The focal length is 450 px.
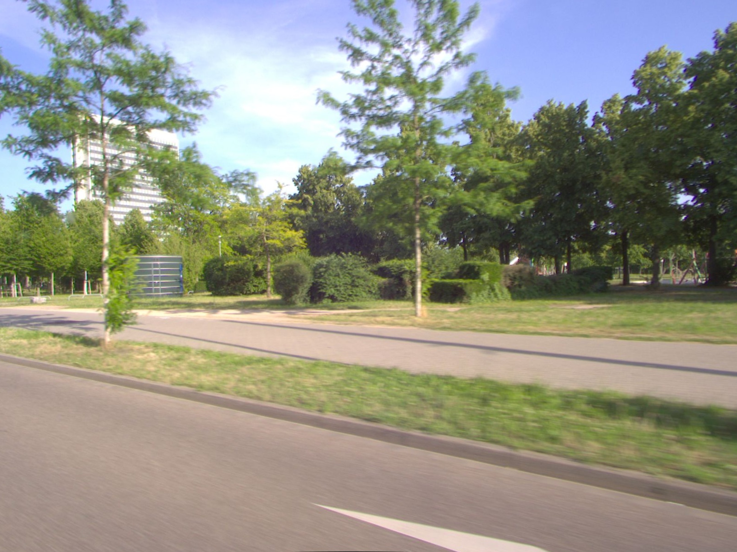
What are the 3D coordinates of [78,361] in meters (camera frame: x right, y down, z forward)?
(-5.03, 1.43, 7.59)

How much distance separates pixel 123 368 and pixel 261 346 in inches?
101

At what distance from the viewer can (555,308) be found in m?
15.5

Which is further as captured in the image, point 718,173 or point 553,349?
point 718,173

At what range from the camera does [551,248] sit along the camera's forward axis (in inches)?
1015

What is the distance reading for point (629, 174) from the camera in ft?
72.3

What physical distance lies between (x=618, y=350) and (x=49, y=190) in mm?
11801

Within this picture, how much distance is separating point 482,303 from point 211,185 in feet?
43.6

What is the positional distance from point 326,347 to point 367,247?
38362 millimetres

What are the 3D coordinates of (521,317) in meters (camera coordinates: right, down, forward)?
(4.25, 1.11, 12.79)

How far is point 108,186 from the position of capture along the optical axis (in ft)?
29.0

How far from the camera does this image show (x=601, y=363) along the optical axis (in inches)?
269

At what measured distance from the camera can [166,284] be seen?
27.7 m

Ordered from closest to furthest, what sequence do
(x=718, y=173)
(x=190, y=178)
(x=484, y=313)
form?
(x=190, y=178) < (x=484, y=313) < (x=718, y=173)

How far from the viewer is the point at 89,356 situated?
26.3ft

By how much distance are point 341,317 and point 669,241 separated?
53.9 feet

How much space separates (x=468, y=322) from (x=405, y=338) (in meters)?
2.87

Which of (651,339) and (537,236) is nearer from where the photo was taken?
(651,339)

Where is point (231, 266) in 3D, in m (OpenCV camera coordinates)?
(-9.34, -0.65, 30.27)

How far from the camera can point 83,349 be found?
868 centimetres

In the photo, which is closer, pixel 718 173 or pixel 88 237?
pixel 718 173

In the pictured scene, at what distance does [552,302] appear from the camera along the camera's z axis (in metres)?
19.2

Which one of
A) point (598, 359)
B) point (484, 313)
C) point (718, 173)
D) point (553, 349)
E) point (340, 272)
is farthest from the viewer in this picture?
point (718, 173)
